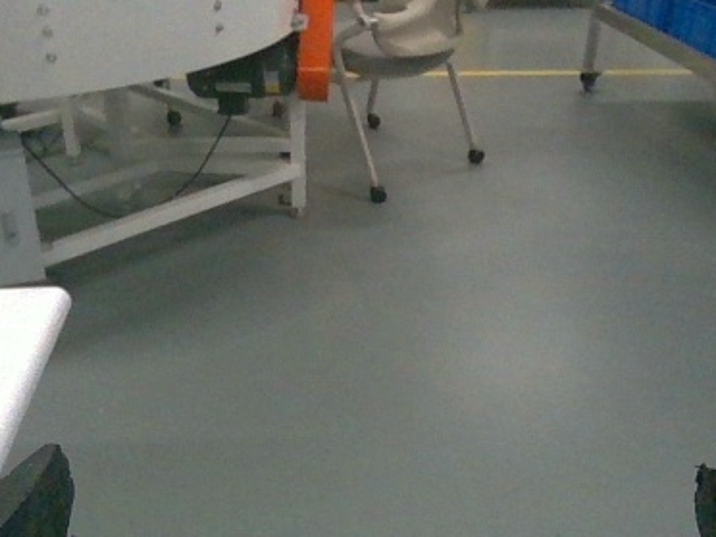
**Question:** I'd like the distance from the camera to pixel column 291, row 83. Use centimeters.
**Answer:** 210.3

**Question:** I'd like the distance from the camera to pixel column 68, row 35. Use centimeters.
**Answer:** 149.7

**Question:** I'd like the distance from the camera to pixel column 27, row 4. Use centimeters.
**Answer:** 144.0

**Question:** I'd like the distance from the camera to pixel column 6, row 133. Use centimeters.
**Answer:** 169.1

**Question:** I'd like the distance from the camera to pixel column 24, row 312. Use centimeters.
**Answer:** 58.7

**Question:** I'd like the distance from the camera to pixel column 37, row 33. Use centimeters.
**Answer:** 146.9

